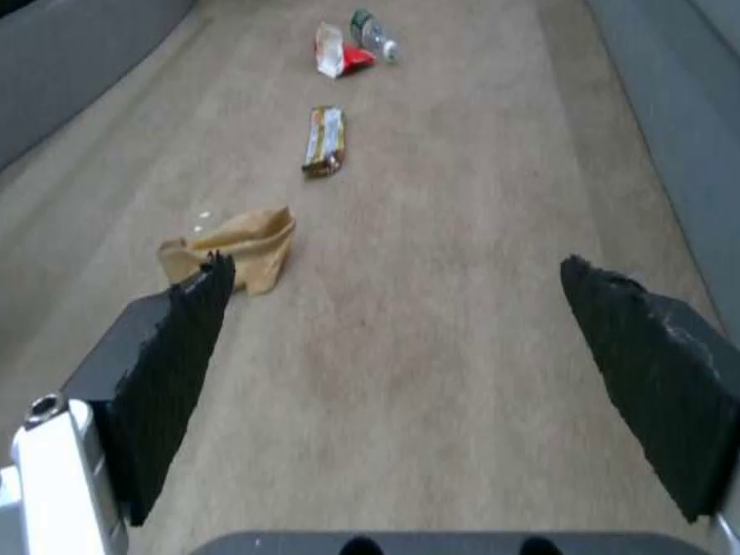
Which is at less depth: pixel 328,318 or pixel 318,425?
Pixel 318,425

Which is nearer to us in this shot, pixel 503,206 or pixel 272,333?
Pixel 272,333

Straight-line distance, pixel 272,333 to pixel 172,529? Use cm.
19.7 cm

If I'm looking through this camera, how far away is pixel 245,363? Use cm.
50.3 cm

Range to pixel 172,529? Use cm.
39.9 cm

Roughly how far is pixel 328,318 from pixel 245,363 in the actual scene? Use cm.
11.3 cm

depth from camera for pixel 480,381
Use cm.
45.3 cm

